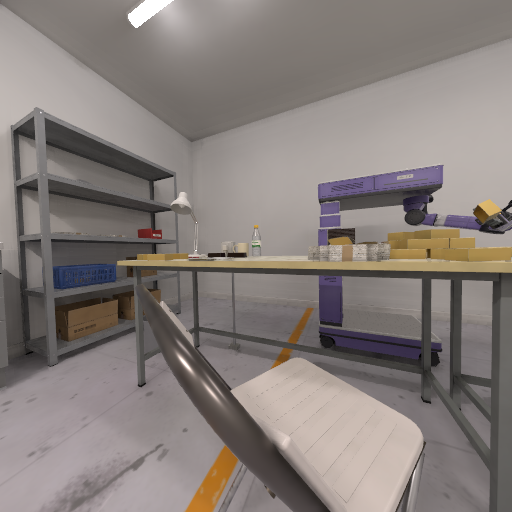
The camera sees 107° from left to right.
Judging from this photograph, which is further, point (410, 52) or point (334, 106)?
point (334, 106)

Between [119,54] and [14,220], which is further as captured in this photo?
[119,54]

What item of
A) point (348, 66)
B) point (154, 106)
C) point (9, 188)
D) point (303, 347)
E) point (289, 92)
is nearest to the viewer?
point (303, 347)

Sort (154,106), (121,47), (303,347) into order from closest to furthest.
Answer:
1. (303,347)
2. (121,47)
3. (154,106)

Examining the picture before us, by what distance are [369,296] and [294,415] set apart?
7.257ft

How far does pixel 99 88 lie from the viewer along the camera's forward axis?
6.555 ft

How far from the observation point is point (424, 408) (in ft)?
3.001

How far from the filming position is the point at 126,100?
7.393ft

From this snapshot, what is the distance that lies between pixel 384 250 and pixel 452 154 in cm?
229.1

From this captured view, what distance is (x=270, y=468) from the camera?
4.31 inches

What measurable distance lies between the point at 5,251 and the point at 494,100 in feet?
14.571

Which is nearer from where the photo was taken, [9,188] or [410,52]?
[9,188]

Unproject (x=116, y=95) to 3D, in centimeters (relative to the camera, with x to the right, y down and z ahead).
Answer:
(-160.6, -184.8, 215.2)

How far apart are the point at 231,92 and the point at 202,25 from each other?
69.1cm

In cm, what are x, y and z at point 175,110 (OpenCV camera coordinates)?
(-108.4, -195.9, 251.7)

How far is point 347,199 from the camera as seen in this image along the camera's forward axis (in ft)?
4.643

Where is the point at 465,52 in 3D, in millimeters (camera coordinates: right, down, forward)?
(2069, -2010, 1846)

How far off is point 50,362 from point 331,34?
11.399ft

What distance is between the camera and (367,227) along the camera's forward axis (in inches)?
88.13

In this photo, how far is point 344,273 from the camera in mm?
643

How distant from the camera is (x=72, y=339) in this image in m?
1.501

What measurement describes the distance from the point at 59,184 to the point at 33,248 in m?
0.581

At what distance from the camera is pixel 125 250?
87.71 inches
